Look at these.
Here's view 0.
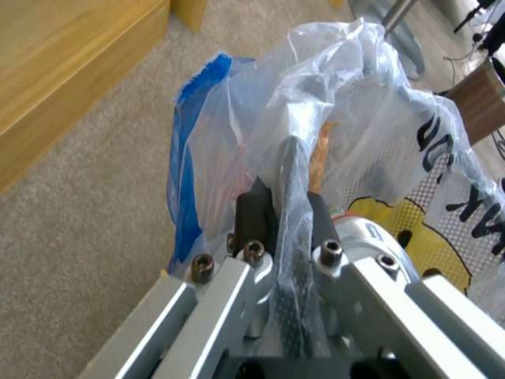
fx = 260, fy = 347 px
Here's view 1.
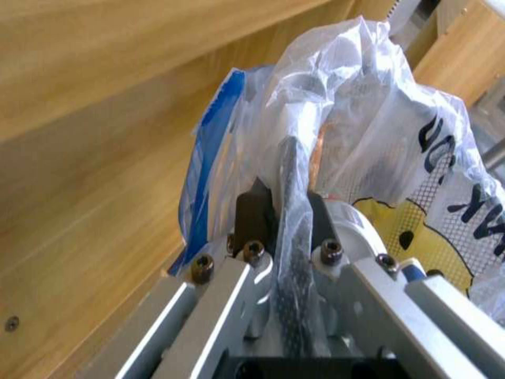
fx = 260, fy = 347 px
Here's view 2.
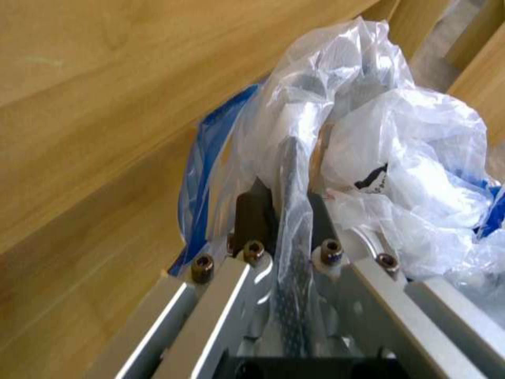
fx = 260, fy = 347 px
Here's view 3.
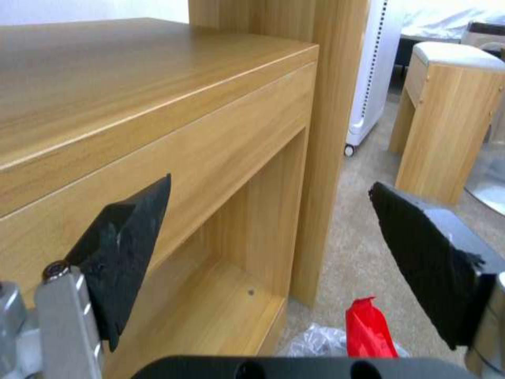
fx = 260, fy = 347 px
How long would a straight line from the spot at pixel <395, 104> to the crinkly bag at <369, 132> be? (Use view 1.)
0.025 m.
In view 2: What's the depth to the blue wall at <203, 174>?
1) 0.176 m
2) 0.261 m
1
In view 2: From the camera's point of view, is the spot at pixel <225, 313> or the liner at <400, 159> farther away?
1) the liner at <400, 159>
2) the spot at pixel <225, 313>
1
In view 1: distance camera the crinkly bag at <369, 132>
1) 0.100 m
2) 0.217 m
2
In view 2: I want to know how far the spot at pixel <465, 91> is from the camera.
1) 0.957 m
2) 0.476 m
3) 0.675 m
1
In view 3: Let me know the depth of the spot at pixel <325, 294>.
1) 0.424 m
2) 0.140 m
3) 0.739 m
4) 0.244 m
3
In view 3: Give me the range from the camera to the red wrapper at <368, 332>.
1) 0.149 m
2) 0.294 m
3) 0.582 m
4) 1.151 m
2
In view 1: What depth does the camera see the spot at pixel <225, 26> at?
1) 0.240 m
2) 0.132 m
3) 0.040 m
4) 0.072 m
1
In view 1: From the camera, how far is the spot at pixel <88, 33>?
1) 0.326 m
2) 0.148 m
2
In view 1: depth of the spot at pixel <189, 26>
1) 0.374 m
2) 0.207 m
2
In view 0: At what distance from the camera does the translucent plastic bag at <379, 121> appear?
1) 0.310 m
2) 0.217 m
2
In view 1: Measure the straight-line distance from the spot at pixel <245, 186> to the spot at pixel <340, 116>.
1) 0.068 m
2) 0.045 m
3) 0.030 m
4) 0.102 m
4
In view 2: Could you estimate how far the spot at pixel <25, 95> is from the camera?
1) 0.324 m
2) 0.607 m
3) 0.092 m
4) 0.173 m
3
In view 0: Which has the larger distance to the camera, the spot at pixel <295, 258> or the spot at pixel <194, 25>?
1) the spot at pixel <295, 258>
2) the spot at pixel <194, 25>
2
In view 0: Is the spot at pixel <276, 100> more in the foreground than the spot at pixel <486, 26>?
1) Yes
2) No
1
